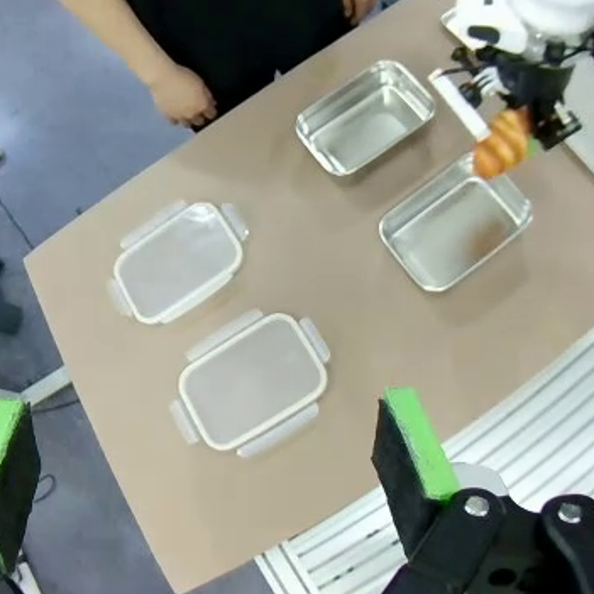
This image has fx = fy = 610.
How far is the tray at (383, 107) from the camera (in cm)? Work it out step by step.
Physical size ≈ 11.3 cm
Edges: (344, 86), (388, 149)
Size in the image = √((388 - 344)² + (149 - 86)²) = 77 px
Depth = focal length · physical size / size in the image = 610 · 11.3 / 77 = 89.5 cm
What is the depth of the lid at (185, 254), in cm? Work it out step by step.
Physical size ≈ 22.4 cm
Edges: (117, 301), (239, 217)
Size in the image = √((239 - 117)² + (301 - 217)²) = 148 px
Depth = focal length · physical size / size in the image = 610 · 22.4 / 148 = 92.3 cm
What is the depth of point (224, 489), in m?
0.770
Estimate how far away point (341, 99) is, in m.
0.882
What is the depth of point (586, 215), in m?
0.732
